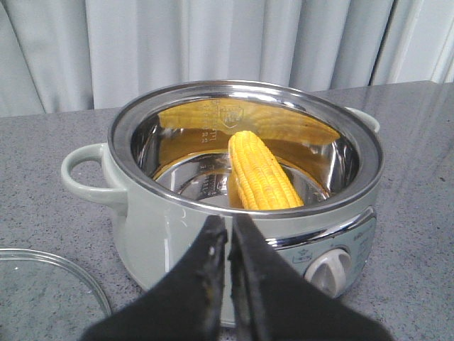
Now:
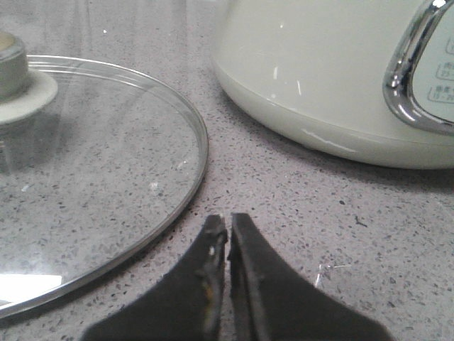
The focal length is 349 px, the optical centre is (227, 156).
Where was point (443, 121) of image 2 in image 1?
hidden
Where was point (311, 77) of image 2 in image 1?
hidden
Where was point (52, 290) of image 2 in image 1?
out of view
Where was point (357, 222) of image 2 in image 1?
out of view
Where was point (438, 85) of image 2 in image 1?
hidden
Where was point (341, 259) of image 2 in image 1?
out of view
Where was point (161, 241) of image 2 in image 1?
out of view
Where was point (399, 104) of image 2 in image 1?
hidden
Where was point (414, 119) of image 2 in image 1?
hidden
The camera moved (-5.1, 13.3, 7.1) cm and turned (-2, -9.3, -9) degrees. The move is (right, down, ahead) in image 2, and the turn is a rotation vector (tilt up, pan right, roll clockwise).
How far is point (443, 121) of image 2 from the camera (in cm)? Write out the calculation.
Match in image 1: hidden, so can't triangulate
Depth ≈ 18.5 cm
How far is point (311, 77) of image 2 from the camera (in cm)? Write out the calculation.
Match in image 1: hidden, so can't triangulate
Depth ≈ 20.1 cm
